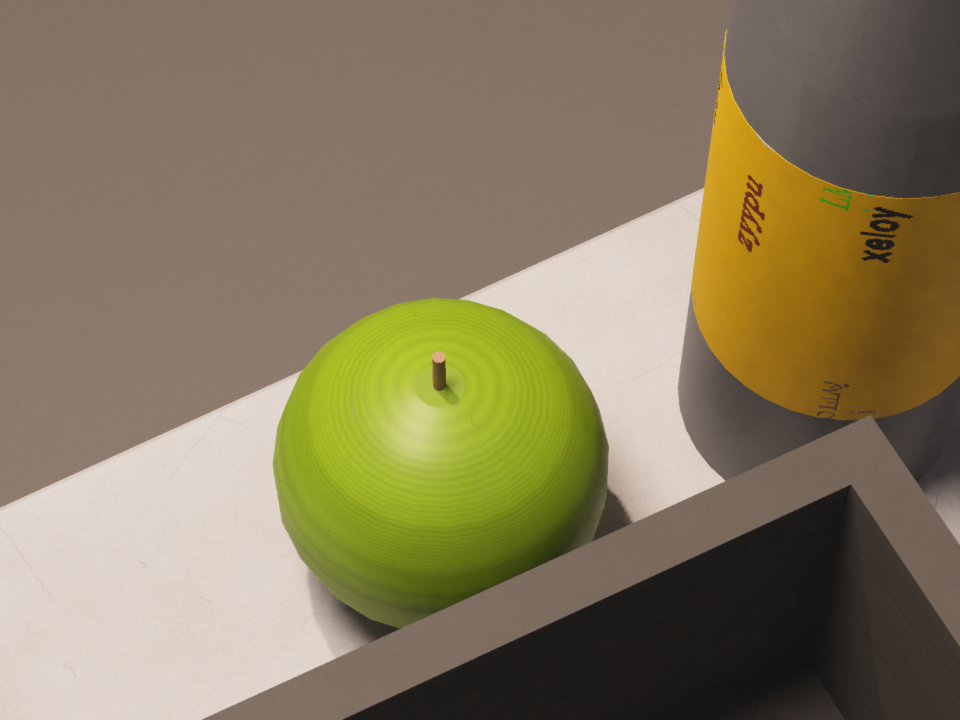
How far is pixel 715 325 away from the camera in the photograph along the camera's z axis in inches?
18.71

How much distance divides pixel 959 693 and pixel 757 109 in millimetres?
108

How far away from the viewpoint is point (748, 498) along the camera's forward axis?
42.6cm

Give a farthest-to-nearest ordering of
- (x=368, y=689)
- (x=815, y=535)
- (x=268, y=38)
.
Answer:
(x=268, y=38), (x=815, y=535), (x=368, y=689)

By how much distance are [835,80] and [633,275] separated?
0.153 metres

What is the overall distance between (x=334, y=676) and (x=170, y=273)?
42.69 inches

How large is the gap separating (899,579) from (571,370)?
0.082 m

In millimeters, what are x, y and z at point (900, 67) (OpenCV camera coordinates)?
(68, -47, 387)

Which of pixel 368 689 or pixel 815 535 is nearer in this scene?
pixel 368 689

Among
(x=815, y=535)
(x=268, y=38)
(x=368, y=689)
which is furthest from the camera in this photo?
(x=268, y=38)

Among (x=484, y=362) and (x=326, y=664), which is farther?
(x=484, y=362)

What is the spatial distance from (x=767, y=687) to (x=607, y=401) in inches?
2.97

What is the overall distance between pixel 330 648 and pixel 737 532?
0.107m

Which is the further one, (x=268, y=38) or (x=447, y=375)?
(x=268, y=38)

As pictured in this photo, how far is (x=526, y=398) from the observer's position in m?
0.456

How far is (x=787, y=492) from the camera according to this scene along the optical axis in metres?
0.427

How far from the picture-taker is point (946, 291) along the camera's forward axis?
0.441 m

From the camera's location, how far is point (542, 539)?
0.456 metres

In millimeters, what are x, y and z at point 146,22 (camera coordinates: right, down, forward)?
(-219, -222, 1579)

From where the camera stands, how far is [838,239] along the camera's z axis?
0.425 meters

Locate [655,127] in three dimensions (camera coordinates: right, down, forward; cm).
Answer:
(11.2, -14.9, 153.4)

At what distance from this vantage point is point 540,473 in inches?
17.84

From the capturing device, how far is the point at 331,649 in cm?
49.2
